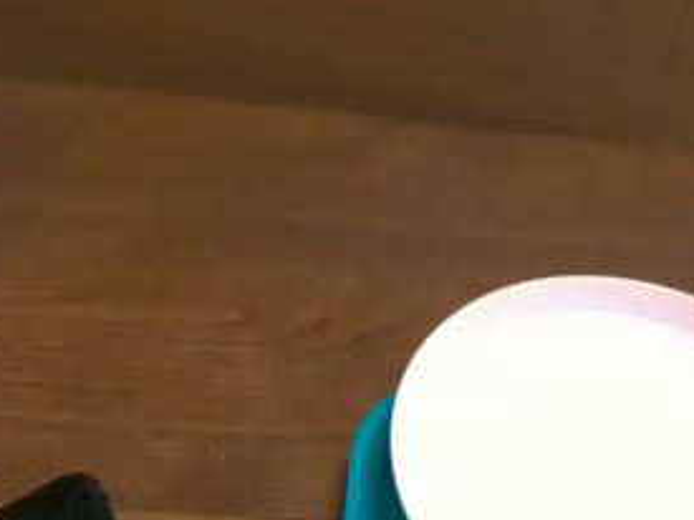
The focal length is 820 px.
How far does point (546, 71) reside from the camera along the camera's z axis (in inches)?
22.68

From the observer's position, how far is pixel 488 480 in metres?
0.299

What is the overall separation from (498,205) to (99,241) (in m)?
0.224

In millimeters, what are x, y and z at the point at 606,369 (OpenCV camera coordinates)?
(112, 48, 340)

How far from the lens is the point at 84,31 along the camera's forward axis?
61.4 cm

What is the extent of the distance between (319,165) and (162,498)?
10.75 inches

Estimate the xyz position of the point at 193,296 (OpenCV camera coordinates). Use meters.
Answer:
(-0.070, 0.017, 0.414)

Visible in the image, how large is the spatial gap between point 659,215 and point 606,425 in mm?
224

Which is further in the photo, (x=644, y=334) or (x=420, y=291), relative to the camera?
(x=420, y=291)

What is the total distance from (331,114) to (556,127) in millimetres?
166

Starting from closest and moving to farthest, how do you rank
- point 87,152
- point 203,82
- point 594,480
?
point 594,480, point 87,152, point 203,82

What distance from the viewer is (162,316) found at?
400 mm

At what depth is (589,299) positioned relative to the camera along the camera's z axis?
0.352 m

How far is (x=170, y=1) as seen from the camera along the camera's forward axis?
59.2 centimetres

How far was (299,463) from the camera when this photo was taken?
32.5 centimetres

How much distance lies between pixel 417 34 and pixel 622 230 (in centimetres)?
20.7

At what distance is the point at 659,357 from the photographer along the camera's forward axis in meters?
0.342

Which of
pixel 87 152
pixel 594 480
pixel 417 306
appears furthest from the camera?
pixel 87 152

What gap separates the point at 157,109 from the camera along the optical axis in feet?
1.950

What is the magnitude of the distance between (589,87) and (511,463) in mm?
357

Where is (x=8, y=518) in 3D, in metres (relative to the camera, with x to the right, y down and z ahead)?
(-0.032, 0.025, 0.088)

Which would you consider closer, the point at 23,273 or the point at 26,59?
the point at 23,273

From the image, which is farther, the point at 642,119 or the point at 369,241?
the point at 642,119
